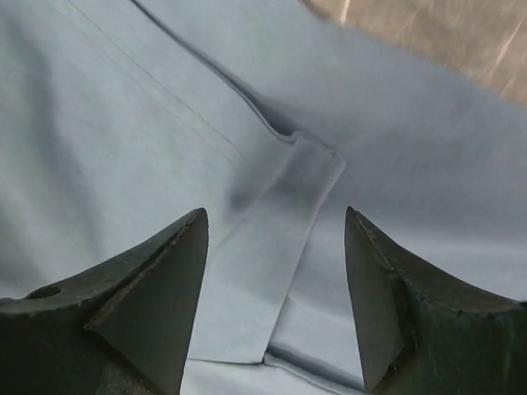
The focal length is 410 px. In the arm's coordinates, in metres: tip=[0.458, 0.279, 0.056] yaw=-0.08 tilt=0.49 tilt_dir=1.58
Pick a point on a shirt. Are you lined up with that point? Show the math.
Shirt: pixel (281, 232)
Going straight down, the gripper lands at: (282, 177)
Gap right in the picture ≈ -0.001 m
Gap up in the picture ≈ -0.029 m
Picture right, in the arm's axes = (cos(yaw), sin(yaw)) = (cos(-0.08), sin(-0.08)) = (0.997, -0.080)
Picture up, in the arm's axes = (-sin(yaw), cos(yaw)) = (0.080, 0.997)
Move = gap right · picture right + gap up · picture up = -0.001 · (0.997, -0.080) + (-0.029) · (0.080, 0.997) = (-0.003, -0.029) m
Goal = tip + move = (0.458, 0.279) + (-0.003, -0.029) = (0.455, 0.250) m
Distance to move = √((-0.003)² + (-0.029)²) = 0.029 m
Lined up (within 0.02 m)? 0.029 ≥ 0.02, so no
